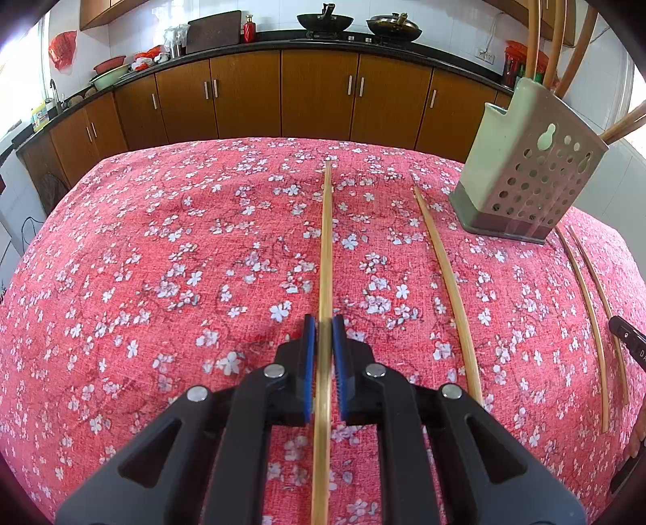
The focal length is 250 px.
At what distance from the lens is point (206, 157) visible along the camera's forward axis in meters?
0.245

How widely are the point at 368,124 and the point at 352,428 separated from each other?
1.394m

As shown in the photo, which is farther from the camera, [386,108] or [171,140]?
[171,140]

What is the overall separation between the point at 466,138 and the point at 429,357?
1531mm

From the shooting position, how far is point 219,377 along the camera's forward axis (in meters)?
0.108

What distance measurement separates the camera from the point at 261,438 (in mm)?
47

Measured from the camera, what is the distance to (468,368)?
0.114 meters

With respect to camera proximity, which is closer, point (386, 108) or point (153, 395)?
point (153, 395)

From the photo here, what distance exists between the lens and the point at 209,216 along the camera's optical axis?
0.181 m

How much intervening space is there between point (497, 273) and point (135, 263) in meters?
0.280

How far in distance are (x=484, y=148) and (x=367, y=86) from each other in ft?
3.861

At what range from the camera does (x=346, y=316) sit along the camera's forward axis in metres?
0.136

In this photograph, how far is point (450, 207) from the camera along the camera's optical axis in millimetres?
214

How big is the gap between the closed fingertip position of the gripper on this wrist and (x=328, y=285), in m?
0.026

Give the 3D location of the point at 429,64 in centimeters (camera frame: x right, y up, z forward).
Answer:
(54.5, 100.6, 86.4)

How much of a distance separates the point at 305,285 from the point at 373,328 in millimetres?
47

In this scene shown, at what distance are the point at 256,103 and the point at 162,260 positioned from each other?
130.3 cm

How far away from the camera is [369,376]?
7.2 centimetres

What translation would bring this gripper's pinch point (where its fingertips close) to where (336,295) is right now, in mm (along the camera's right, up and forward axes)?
(9, 16, 14)

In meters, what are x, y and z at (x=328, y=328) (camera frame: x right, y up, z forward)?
(0.003, -0.033, 0.123)

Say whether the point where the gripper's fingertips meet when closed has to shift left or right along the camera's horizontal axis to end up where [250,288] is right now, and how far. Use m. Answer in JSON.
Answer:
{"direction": "left", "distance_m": 0.042}

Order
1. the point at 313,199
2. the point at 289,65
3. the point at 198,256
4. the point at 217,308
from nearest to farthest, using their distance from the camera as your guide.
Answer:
the point at 217,308, the point at 198,256, the point at 313,199, the point at 289,65

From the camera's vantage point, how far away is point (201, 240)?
165 mm

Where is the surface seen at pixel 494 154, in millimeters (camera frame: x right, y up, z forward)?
(136, 86, 147)

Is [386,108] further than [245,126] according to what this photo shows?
No

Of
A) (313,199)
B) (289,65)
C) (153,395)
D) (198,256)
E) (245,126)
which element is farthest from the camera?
(245,126)

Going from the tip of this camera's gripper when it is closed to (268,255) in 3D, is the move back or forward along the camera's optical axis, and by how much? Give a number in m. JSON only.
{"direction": "forward", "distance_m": 0.030}
